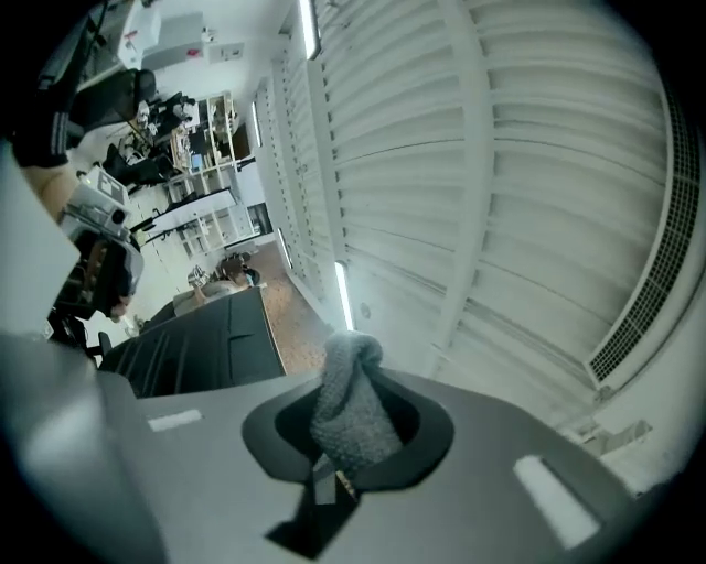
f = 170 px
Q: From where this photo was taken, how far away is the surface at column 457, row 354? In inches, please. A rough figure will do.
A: 54 in.
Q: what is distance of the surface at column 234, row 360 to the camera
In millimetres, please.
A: 306 mm.
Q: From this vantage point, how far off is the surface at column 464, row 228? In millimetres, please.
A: 845 mm.
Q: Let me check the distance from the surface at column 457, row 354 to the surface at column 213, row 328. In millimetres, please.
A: 1799 mm.
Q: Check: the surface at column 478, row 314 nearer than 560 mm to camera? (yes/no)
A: No.
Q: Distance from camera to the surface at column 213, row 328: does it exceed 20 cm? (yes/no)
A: Yes.
